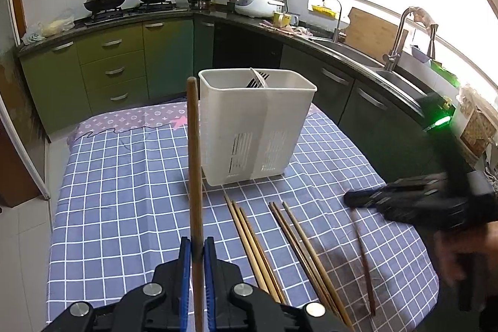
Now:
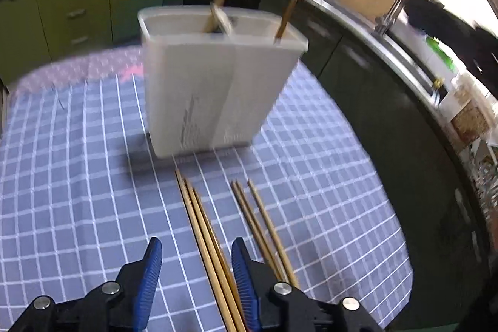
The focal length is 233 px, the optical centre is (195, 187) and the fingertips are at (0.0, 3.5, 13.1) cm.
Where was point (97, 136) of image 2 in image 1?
[158, 168]
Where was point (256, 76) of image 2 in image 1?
[282, 117]
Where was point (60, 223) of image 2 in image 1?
[126, 234]
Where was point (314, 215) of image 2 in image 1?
[339, 227]
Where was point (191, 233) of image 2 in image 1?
[239, 241]
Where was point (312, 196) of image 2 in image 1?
[337, 213]
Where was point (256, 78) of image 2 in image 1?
[282, 119]
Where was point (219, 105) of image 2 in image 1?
[257, 142]
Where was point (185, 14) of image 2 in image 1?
[231, 73]
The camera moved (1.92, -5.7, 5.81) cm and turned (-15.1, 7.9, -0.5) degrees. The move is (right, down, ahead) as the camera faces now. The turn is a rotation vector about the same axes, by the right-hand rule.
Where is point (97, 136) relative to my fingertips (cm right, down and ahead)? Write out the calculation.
In image 1: (158, 168)
Lens distortion: too large to triangulate
Estimated depth ~ 27.9 cm
Right of the camera ~ -12.8 cm
Down from the camera ~ -6.7 cm
From the fingertips = (right, down, depth) - fingertips = (-12.8, -6.7, 27.9) - (0.0, 3.5, 13.1) = (-12.8, -10.2, 14.8) cm
Is that point where the fingertips would close? no
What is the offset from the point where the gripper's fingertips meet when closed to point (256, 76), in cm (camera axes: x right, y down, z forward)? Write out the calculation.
In image 1: (282, 117)
Lens distortion: too large to triangulate
Estimated depth ~ 18.6 cm
Right of the camera ~ 5.5 cm
Down from the camera ~ -10.0 cm
From the fingertips = (right, down, depth) - fingertips = (5.5, -10.0, 18.6) - (0.0, 3.5, 13.1) = (5.5, -13.5, 5.5) cm
Is that point where the fingertips would close? no
